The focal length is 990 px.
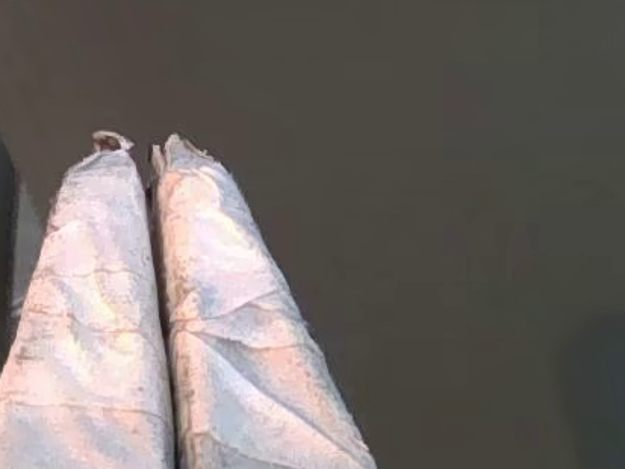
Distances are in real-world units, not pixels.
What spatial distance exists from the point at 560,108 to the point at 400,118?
0.059 m

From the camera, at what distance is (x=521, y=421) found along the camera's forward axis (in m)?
0.277

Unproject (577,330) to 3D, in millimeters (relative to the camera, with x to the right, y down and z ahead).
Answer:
(71, 27, 298)

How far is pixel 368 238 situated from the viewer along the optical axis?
0.300 m

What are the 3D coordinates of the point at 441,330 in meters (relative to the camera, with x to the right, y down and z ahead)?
(0.034, 0.027, 0.287)

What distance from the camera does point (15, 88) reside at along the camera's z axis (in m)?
0.328

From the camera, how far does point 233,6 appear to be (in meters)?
0.360

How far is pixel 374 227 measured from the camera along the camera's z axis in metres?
0.303

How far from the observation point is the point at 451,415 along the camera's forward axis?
27.3cm

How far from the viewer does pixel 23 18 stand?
0.341 meters

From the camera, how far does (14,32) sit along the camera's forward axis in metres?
0.338

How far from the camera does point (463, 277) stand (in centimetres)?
30.0

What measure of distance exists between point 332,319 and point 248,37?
12.0 cm

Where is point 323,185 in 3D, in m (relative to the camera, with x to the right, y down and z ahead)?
(0.002, -0.015, 0.309)
